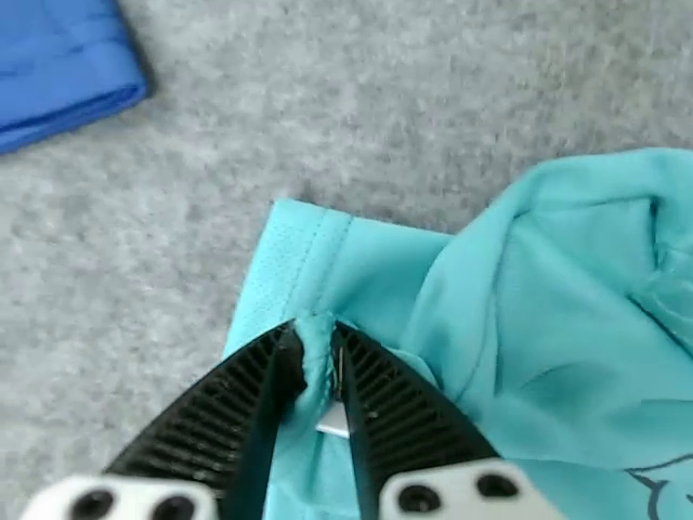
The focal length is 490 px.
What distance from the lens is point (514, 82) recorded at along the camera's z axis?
12.6 centimetres

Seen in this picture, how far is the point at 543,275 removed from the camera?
126mm

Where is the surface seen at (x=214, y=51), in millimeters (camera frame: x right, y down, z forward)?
(-30, -51, 123)

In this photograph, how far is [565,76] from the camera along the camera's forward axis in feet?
0.415

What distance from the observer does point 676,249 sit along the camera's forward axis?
12.2cm

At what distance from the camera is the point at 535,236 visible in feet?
0.410

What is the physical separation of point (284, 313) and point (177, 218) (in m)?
0.038

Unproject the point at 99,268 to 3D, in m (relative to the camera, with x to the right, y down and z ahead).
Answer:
(-0.063, 0.004, 0.132)

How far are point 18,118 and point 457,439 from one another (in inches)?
4.65

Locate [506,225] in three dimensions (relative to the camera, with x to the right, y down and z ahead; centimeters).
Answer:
(4.3, -0.7, 12.3)

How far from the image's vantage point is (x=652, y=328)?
12.5 centimetres

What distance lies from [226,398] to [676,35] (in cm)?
14.0

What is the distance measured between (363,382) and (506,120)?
0.077 m

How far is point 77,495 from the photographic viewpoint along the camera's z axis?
0.233 feet

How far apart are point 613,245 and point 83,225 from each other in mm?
136

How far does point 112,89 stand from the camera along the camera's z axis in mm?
112

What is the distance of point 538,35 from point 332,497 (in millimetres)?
129

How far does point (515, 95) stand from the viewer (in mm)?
127
